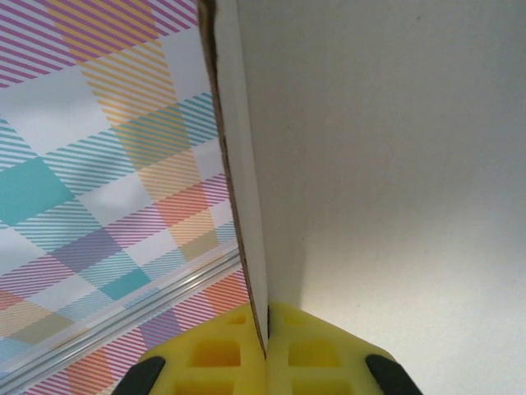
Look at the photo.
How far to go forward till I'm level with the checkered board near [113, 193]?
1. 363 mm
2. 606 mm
1. 363 mm
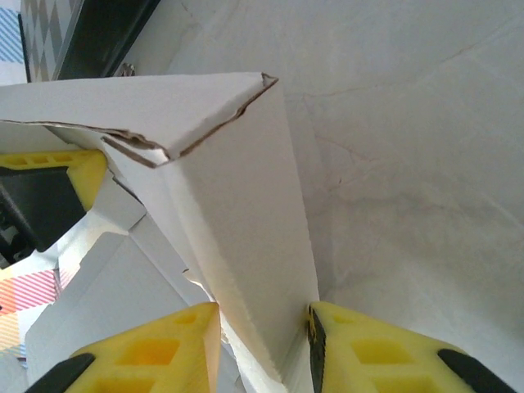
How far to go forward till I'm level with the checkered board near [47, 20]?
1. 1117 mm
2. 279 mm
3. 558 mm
2. 279 mm
